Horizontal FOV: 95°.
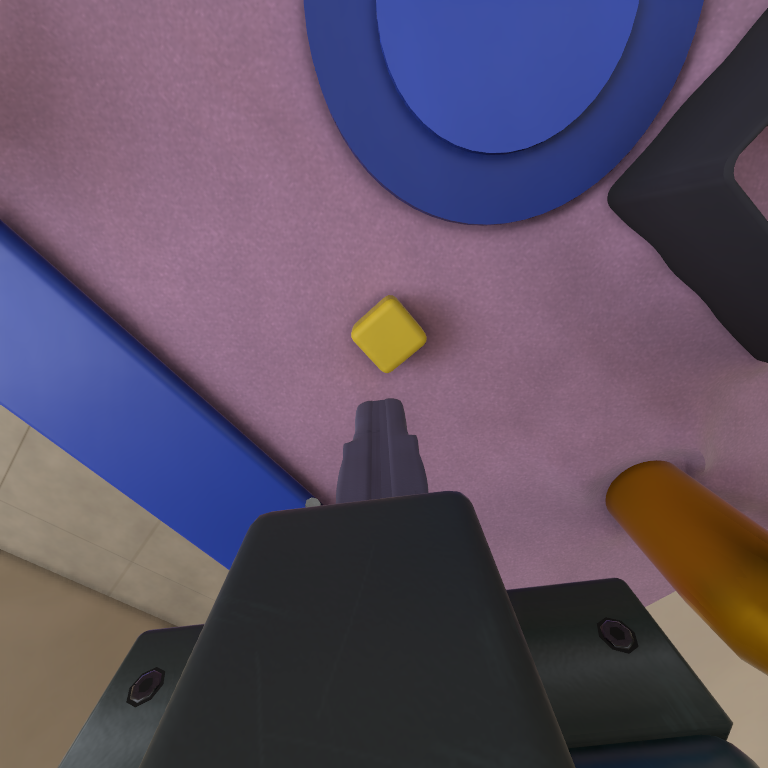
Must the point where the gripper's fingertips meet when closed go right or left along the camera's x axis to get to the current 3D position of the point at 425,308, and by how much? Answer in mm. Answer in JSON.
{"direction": "right", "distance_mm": 27}

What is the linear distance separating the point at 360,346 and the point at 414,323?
3.3 cm

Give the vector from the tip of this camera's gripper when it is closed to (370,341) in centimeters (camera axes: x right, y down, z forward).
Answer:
(-0.6, -3.9, 2.8)

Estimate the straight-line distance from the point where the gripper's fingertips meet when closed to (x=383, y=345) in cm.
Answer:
4.7

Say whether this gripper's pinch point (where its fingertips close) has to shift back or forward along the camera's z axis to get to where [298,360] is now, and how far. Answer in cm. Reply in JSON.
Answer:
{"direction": "forward", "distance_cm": 5.8}

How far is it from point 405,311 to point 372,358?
3.3 centimetres

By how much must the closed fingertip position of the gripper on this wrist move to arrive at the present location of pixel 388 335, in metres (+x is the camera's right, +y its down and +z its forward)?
(0.004, -0.042, 0.028)

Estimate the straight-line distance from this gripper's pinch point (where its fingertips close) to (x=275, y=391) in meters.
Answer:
0.097

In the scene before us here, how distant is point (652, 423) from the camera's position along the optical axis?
0.246 meters

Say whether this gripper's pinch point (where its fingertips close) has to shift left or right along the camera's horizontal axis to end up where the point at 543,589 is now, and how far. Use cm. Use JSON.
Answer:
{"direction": "right", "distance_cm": 2.7}

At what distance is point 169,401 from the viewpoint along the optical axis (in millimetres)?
218

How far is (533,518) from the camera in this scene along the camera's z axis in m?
0.277

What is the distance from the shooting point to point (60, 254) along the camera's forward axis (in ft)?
0.657

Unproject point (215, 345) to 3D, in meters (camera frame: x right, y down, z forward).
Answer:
(-0.107, -0.024, 0.221)

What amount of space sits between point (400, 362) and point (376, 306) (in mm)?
35

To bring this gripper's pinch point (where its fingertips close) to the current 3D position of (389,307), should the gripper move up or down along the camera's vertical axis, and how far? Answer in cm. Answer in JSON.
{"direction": "up", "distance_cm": 5.7}

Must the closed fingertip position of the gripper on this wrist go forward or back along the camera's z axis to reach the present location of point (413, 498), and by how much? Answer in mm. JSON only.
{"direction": "back", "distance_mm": 120}

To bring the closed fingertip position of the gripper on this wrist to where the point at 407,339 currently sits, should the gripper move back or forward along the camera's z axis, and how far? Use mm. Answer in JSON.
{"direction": "forward", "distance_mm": 29}

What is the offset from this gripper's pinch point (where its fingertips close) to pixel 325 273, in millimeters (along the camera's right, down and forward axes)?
(-34, -81, 40)

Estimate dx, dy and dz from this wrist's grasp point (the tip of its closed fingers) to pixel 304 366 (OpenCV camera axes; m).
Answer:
(-0.051, -0.027, 0.060)
